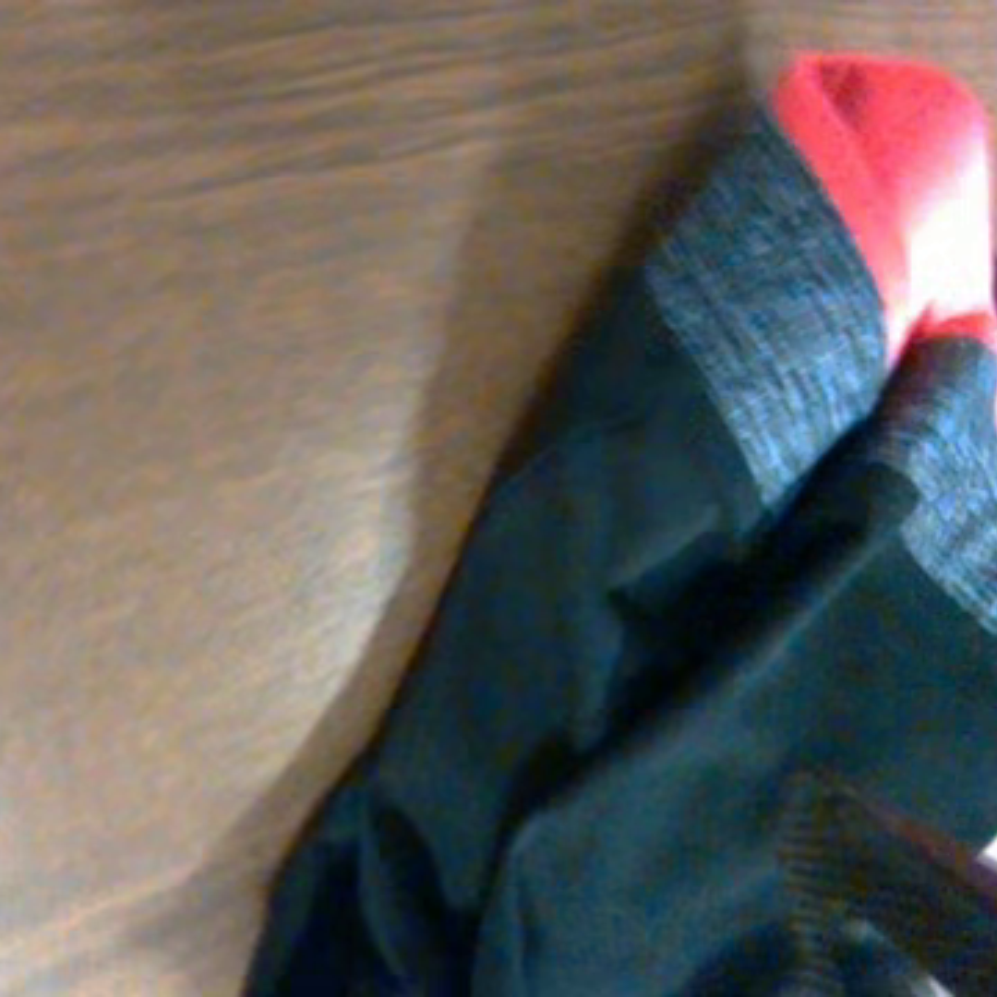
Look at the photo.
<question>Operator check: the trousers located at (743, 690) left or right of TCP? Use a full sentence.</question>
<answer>Relative to the end effector, the trousers located at (743, 690) falls on the right.</answer>
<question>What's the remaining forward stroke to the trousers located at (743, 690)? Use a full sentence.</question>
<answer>The axial distance from the jaws to the trousers located at (743, 690) is 0.085 m.</answer>
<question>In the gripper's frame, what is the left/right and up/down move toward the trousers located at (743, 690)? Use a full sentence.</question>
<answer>In gripper coordinates, pointing the fingers straight at the trousers located at (743, 690) calls for a shift of 0.078 m to the right and 0.049 m down.</answer>
